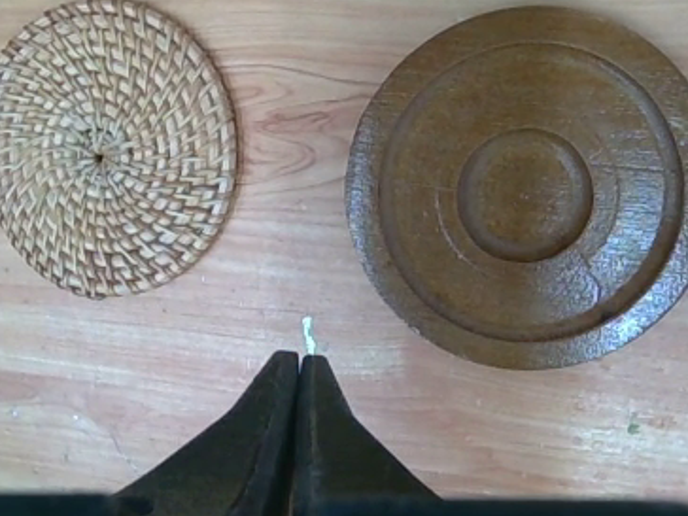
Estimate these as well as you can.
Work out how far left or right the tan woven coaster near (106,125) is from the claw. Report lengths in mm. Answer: Left 74 millimeters
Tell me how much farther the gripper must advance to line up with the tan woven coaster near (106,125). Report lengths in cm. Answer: 13.0 centimeters
